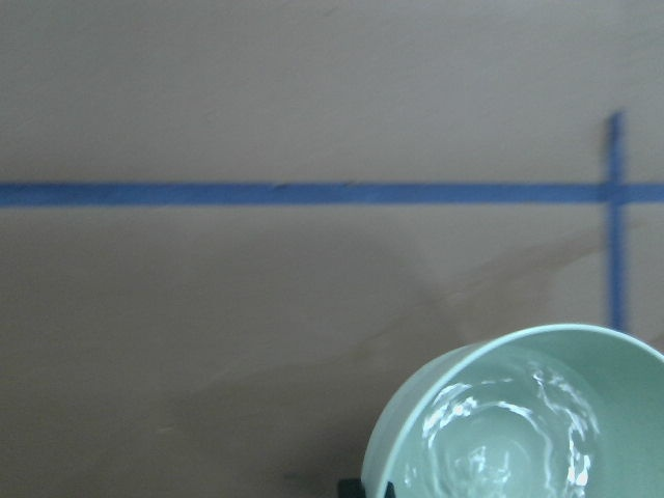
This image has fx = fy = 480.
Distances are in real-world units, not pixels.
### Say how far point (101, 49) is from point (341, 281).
Approximately 139 mm.

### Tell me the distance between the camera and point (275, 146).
Approximately 209 mm.

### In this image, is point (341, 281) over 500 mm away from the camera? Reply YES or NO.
NO.

